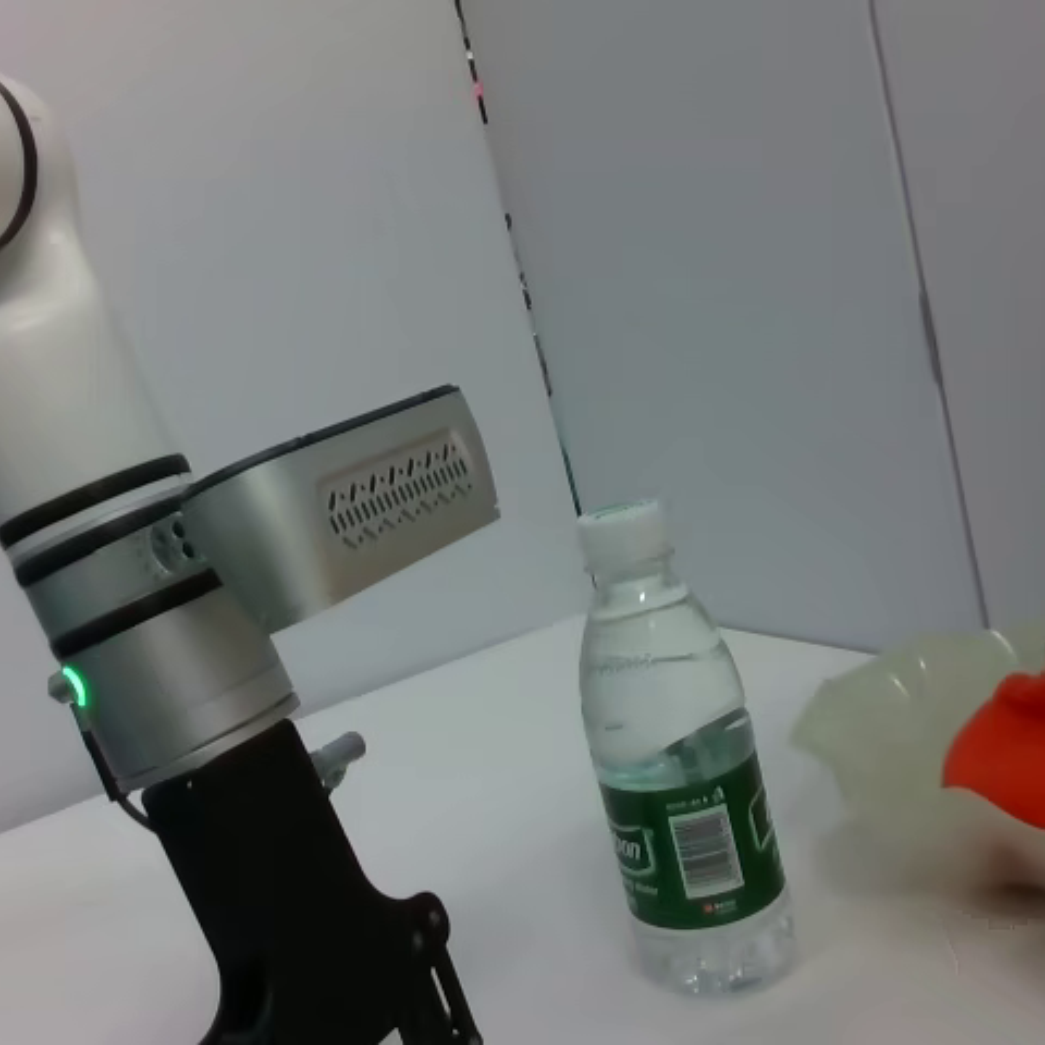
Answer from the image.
the bottle longest dimension: 179 millimeters
required jaw opening for the bottle: 58 millimeters
